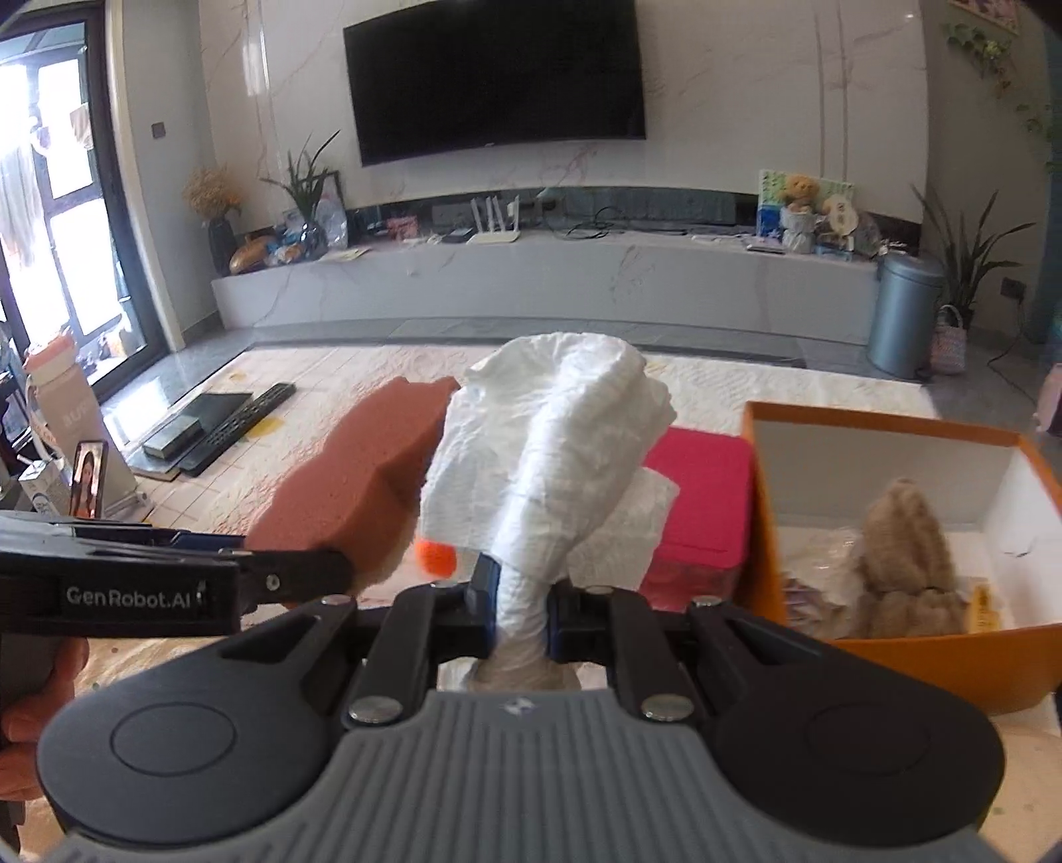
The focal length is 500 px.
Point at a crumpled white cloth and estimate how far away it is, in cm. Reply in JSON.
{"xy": [565, 452], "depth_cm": 10.2}
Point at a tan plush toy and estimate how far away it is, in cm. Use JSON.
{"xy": [910, 558], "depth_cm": 22.3}
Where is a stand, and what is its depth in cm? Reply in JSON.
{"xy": [343, 275], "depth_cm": 195.9}
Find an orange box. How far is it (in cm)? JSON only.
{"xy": [766, 553], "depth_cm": 23.7}
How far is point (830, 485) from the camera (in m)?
0.353
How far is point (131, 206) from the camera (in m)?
1.698
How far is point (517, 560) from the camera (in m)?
0.098
